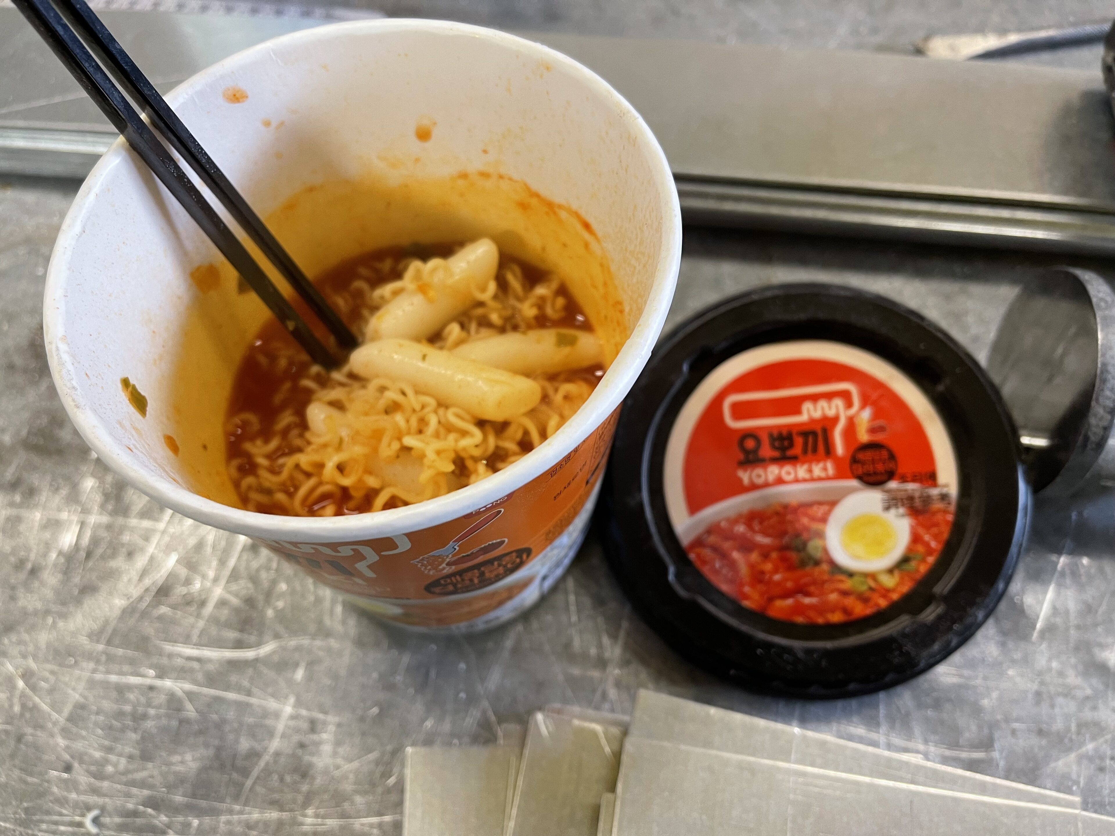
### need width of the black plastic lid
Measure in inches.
3.5

